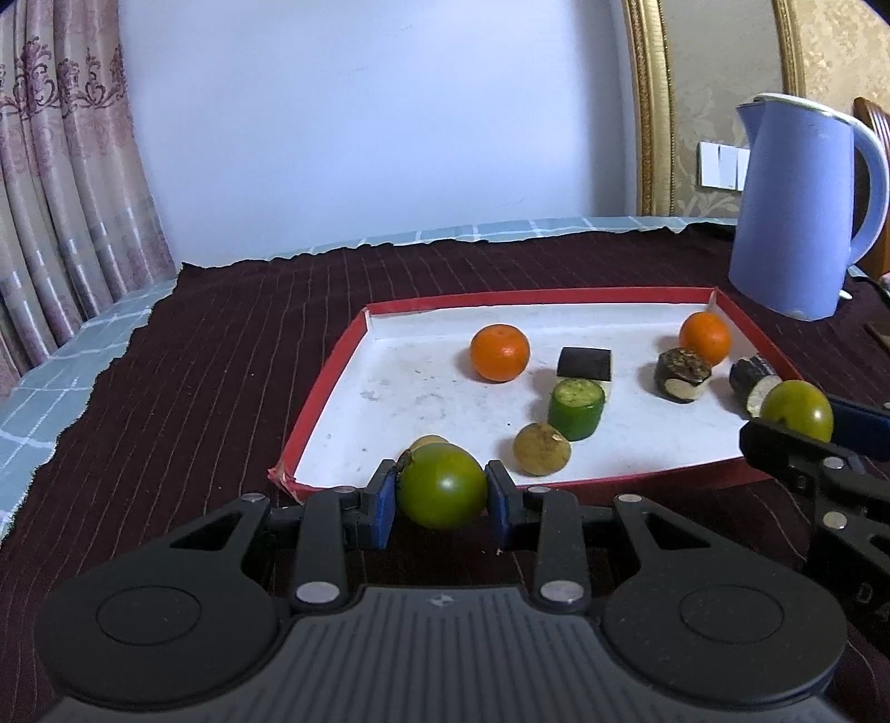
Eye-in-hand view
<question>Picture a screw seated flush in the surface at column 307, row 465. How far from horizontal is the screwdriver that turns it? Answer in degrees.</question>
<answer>19°.</answer>
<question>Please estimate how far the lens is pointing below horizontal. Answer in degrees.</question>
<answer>34°.</answer>
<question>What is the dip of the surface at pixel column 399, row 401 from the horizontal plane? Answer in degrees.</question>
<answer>1°.</answer>
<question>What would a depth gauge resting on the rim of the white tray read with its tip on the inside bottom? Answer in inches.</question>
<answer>1.2 inches.</answer>
